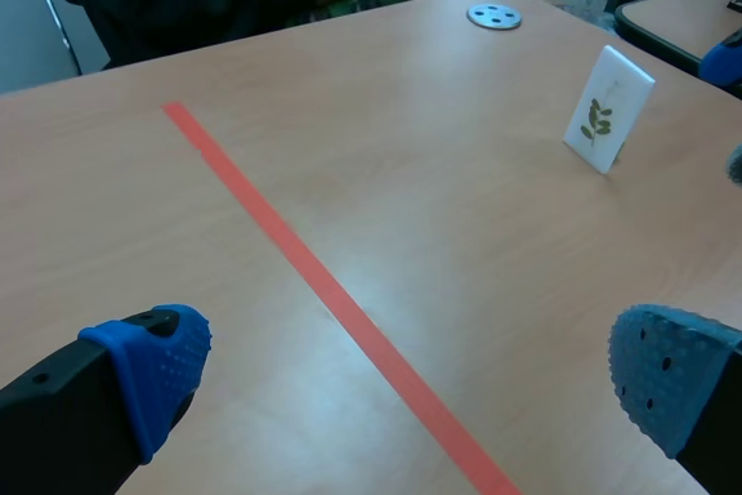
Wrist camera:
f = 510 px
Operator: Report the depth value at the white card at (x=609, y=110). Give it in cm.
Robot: It's roughly 46 cm from the lens.
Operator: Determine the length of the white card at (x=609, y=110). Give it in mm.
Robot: around 91 mm
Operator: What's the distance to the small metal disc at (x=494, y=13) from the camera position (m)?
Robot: I'd say 0.68 m.
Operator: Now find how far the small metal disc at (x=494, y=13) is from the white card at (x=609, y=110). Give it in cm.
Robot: Around 31 cm.
